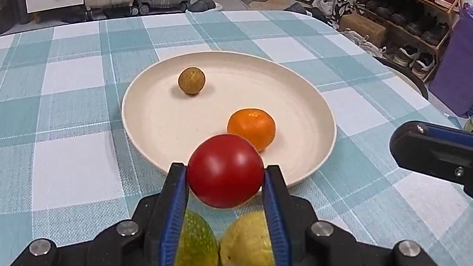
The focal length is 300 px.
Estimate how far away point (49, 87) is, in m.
0.349
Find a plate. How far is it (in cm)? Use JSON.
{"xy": [167, 123], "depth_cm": 31.9}
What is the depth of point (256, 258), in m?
0.162
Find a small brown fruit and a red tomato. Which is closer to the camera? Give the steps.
Small brown fruit: at (191, 80), depth ≈ 34.9 cm
Red tomato: at (226, 171), depth ≈ 11.3 cm
Depths: 11.3 < 34.9
Closer to the camera: red tomato
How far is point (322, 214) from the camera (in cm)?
24.7
